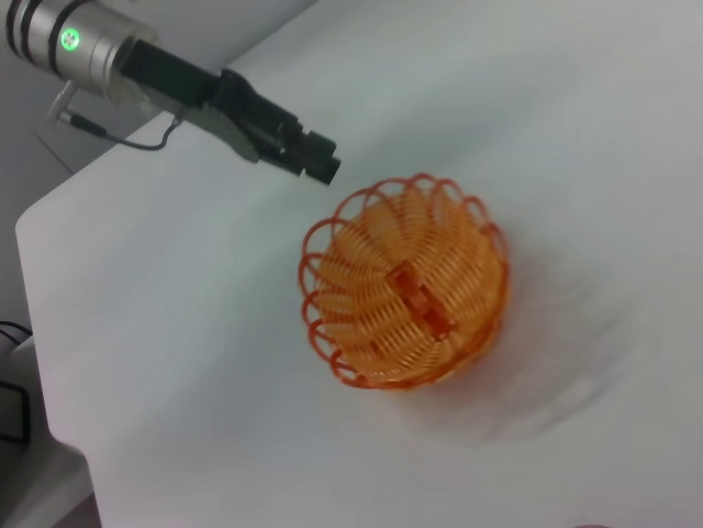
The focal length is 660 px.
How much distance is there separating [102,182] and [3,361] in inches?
17.57

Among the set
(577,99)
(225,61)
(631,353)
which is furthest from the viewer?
(225,61)

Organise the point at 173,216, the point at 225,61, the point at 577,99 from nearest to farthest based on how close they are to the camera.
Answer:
the point at 577,99, the point at 173,216, the point at 225,61

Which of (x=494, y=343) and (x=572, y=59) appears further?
(x=572, y=59)

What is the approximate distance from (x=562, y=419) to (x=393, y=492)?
107mm

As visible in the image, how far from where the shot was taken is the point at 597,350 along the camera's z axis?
0.40 meters

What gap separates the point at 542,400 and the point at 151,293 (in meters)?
0.36

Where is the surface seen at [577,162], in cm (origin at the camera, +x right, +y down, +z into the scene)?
(15.7, -7.4, 48.2)

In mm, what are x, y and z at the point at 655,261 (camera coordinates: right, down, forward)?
(183, -3, 414)

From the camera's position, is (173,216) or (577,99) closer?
(577,99)

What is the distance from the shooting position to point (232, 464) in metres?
0.45

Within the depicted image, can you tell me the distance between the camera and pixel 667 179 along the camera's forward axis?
0.44m

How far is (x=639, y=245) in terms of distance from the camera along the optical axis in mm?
424

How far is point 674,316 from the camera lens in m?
0.39

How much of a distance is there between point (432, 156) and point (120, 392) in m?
0.31

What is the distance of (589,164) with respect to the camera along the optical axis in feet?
1.56

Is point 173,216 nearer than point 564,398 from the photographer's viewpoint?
No

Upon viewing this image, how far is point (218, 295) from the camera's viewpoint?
55.9 centimetres

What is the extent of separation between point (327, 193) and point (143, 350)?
204mm

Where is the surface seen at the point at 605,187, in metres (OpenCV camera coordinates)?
(0.169, -0.053, 0.459)

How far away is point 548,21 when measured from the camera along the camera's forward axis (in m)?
0.59

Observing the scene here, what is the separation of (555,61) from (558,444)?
12.83 inches

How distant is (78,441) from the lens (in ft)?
1.73
